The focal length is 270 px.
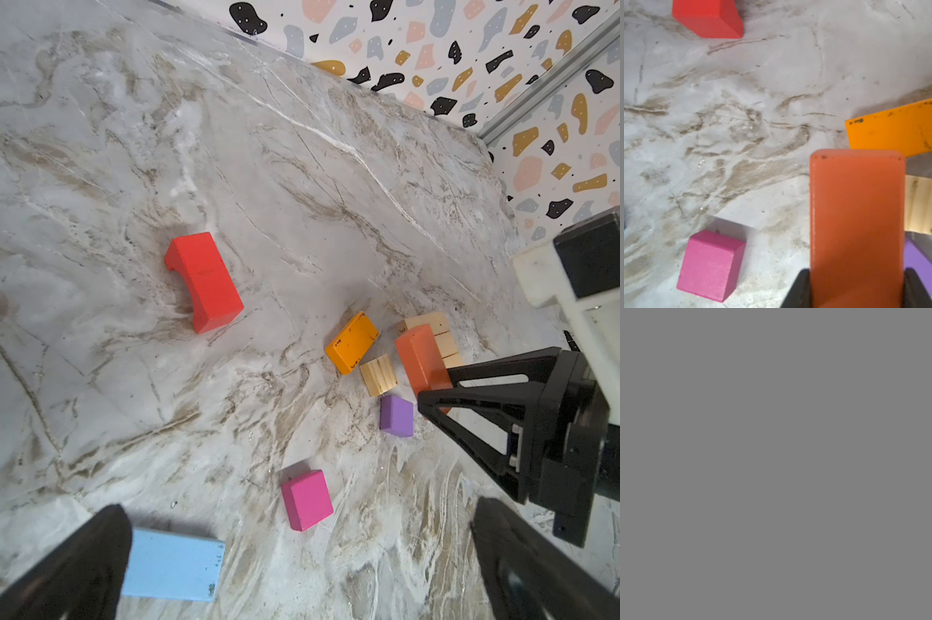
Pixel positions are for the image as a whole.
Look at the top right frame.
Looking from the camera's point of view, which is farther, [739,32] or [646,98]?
[646,98]

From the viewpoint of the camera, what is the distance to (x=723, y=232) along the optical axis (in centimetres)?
19.8

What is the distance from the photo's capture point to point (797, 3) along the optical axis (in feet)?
0.596

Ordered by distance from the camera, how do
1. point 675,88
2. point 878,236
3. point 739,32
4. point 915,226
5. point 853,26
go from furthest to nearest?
1. point 675,88
2. point 739,32
3. point 853,26
4. point 915,226
5. point 878,236

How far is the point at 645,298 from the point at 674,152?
90 mm

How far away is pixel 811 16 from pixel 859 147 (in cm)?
9.1

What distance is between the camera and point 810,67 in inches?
7.04

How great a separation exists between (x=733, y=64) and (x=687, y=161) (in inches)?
2.69

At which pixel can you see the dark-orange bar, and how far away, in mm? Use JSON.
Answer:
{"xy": [855, 225], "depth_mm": 83}

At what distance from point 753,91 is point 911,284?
0.148 m

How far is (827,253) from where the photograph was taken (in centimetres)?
8.6

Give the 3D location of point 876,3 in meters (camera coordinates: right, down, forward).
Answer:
(0.064, -0.095, 0.164)

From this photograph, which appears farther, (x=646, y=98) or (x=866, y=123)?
(x=646, y=98)

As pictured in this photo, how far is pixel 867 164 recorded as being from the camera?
0.080 m

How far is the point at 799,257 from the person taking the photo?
18.1cm

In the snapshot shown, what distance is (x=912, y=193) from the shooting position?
14.4 centimetres

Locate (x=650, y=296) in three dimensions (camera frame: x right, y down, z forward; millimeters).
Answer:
(-77, 85, 215)

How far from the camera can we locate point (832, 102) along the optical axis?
17.4 centimetres
